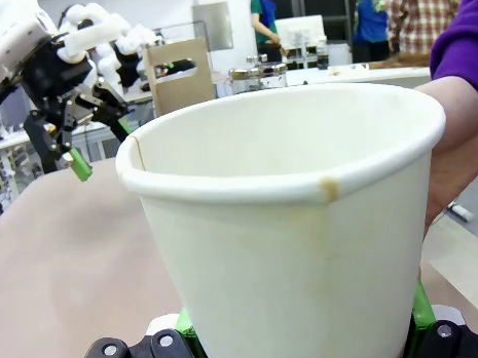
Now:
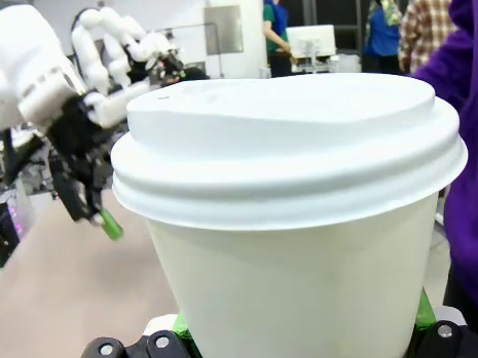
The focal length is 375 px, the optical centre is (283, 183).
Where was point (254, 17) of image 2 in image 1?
[242, 13]
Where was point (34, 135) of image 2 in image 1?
[6, 78]
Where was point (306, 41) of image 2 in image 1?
[295, 32]
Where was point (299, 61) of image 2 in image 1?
[289, 52]
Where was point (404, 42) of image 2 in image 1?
[392, 22]
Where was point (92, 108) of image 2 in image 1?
[62, 44]
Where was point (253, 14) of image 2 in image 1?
[241, 10]
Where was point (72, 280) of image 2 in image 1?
[48, 237]
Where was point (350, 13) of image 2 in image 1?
[338, 4]
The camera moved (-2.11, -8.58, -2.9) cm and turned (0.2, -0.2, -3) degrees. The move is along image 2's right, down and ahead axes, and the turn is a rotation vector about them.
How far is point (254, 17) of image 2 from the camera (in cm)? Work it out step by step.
Same point in image 1: (242, 13)
Lens distortion: too large to triangulate
Depth by eye ~ 577.7 cm
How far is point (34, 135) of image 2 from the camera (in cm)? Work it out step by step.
Same point in image 1: (6, 78)
Lens distortion: too large to triangulate
Depth by eye ~ 37.3 cm
